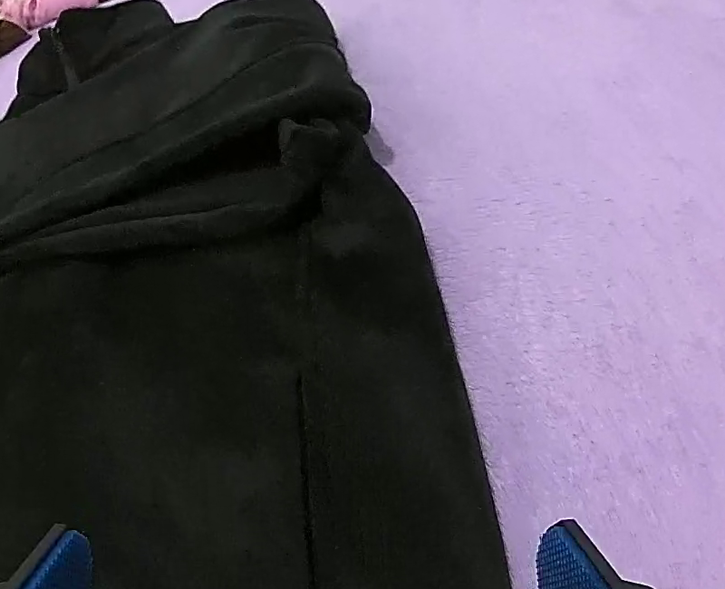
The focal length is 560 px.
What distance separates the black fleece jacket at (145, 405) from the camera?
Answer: 226 mm
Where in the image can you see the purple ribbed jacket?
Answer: purple ribbed jacket not visible
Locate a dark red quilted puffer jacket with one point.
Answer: dark red quilted puffer jacket not found
